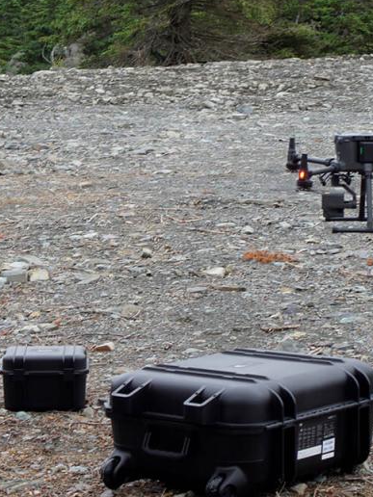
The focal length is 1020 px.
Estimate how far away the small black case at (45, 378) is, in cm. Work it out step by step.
Endpoints: (0, 373), (88, 373)
True span ~ 36.2 cm
Apparent span = 88 - 0 = 88 px
Distance from the camera = focal length * true span / apparent span = 1020 * 36.2 / 88 = 419.6 cm
